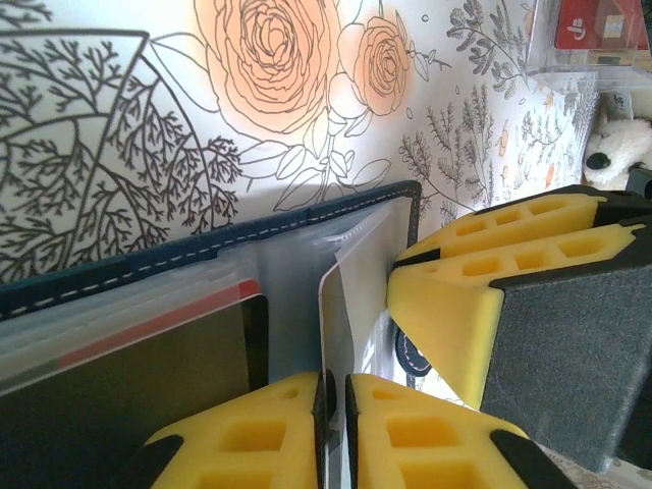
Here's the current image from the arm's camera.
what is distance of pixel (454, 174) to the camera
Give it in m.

0.167 m

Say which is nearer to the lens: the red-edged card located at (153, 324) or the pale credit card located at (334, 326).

the red-edged card

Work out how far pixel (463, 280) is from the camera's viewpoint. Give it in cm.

9.9 cm

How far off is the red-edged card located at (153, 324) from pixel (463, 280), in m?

0.072 m

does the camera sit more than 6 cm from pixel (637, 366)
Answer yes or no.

yes

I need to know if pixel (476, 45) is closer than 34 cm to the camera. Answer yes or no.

yes

